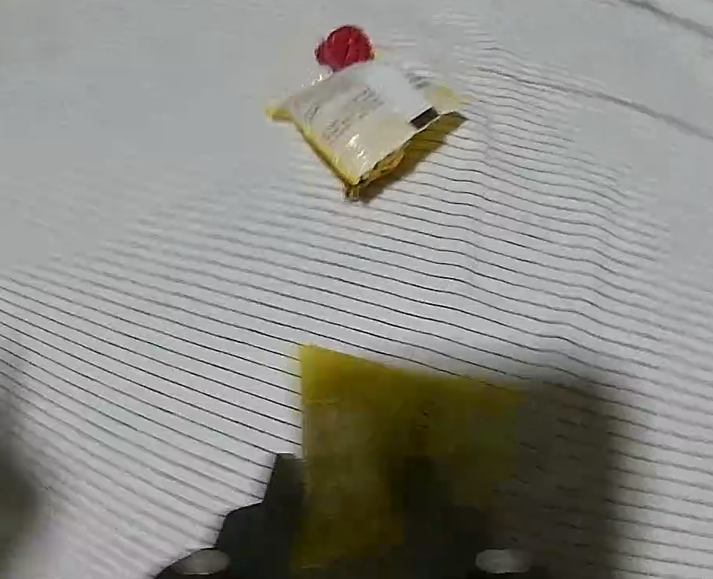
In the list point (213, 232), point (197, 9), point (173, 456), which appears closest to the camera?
point (173, 456)

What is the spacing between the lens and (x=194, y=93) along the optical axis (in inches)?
7.67

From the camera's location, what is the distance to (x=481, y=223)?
0.150 m

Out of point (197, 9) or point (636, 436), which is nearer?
point (636, 436)

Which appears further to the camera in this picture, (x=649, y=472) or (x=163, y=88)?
(x=163, y=88)

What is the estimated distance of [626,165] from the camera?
15.3cm

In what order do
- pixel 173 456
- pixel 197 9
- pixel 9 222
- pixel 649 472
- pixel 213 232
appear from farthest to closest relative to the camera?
pixel 197 9, pixel 9 222, pixel 213 232, pixel 173 456, pixel 649 472

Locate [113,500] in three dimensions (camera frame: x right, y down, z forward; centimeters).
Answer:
(-7.7, 6.5, 13.0)

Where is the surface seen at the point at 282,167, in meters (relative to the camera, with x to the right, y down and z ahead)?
(-0.026, -0.044, 0.169)

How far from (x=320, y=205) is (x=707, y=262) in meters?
0.134

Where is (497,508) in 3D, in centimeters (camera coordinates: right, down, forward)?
(3.8, 5.7, 11.6)

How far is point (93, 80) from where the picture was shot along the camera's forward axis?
0.217 m

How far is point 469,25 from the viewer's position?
0.619ft

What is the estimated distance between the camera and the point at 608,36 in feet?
0.585

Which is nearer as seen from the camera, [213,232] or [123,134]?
[213,232]

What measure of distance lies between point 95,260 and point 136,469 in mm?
81

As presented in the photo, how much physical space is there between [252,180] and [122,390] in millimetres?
85

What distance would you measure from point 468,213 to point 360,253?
3.7 cm

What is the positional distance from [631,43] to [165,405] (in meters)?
0.239

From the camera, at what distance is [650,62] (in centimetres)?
17.0

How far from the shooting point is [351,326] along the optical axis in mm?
143

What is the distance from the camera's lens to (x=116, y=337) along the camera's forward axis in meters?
0.152

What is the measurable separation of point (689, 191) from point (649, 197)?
2.0 centimetres
